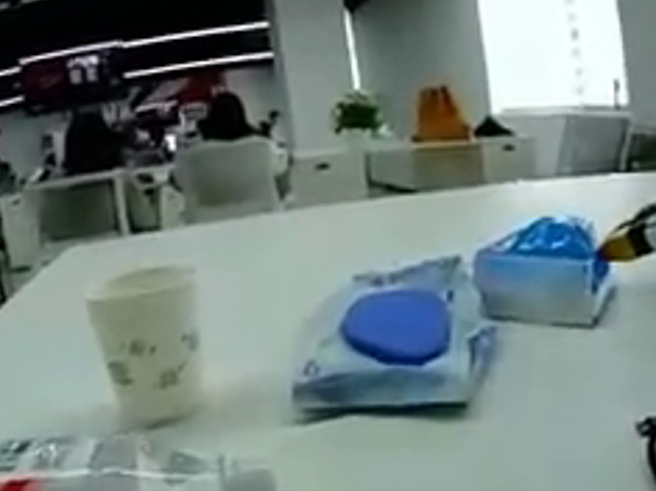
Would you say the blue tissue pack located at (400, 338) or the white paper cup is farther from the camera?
blue tissue pack
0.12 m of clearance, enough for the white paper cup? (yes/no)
yes
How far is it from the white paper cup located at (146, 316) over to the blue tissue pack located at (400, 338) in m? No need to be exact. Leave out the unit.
0.17
